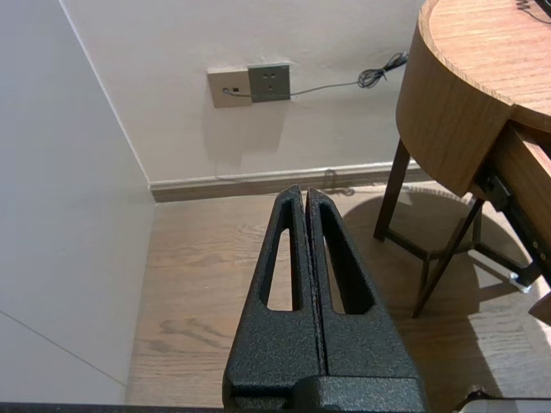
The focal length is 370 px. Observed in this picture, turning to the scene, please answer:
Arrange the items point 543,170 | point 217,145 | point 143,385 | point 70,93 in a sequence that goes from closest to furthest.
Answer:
point 543,170 → point 70,93 → point 143,385 → point 217,145

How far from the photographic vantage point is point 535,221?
0.416 metres

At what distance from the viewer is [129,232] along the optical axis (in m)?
0.932

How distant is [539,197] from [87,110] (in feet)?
2.539

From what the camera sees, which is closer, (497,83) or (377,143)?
(497,83)

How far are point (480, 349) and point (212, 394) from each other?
2.000 ft

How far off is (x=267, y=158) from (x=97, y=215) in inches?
19.18

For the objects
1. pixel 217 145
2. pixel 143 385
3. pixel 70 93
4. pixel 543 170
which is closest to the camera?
pixel 543 170

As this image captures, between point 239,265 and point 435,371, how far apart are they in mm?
534

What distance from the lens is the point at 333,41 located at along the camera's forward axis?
0.775 metres

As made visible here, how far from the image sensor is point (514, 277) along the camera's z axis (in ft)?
3.051

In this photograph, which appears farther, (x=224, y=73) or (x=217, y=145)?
(x=217, y=145)

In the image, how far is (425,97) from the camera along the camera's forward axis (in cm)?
49.1

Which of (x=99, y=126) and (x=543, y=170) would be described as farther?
(x=99, y=126)

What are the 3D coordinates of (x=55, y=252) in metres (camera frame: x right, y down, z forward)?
(-0.365, 0.076, 0.605)

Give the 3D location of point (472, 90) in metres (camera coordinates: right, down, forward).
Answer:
(0.221, -0.131, 0.419)

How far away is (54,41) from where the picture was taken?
2.082 ft

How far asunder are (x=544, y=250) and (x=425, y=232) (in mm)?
628

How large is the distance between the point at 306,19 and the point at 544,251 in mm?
580

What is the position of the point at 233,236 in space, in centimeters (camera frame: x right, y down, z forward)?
(-12.2, 8.5, 107.2)

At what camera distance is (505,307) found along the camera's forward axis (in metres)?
0.884

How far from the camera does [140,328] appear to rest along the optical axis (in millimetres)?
926

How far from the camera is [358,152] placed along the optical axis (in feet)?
3.528
